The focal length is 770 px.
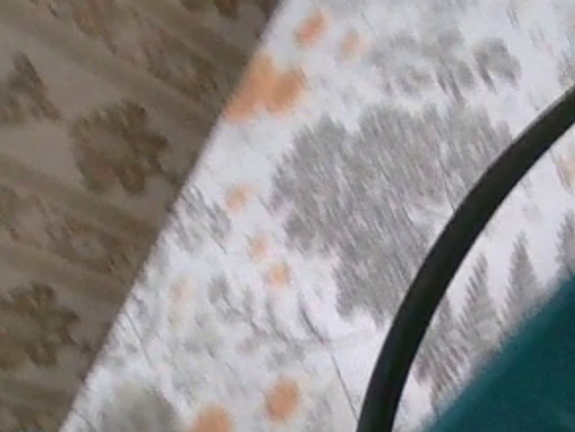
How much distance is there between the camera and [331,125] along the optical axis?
0.403m

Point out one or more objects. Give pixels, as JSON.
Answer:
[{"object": "thin black cable", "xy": [473, 212]}]

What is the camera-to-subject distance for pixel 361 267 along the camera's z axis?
34.2cm

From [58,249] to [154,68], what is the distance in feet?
0.464

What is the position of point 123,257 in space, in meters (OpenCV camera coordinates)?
(-0.119, 0.031, 0.572)

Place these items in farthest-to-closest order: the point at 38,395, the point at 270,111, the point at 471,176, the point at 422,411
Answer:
the point at 38,395
the point at 270,111
the point at 471,176
the point at 422,411

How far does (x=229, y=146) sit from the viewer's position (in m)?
0.473

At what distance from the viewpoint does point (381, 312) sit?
321 millimetres

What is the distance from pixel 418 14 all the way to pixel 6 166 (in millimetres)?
286

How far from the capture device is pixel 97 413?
1.529 ft

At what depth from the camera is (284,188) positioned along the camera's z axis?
412mm

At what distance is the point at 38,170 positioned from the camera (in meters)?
0.529

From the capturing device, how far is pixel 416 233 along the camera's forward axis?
325mm

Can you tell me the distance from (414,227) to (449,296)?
42 mm

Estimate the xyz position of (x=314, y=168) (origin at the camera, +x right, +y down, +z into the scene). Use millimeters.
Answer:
(14, -23, 399)

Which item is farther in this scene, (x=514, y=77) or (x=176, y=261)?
(x=176, y=261)

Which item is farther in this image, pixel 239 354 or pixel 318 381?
pixel 239 354

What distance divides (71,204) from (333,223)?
0.244 meters
